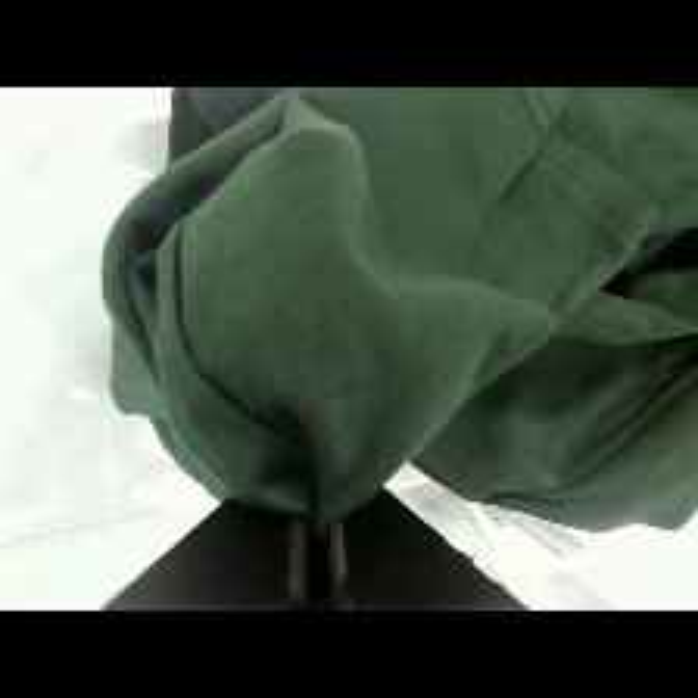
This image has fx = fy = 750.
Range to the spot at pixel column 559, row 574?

32.6 centimeters

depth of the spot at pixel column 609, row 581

33.5 centimeters

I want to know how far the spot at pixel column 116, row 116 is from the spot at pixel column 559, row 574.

25.6 centimeters

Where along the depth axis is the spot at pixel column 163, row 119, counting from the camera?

24.1 centimeters

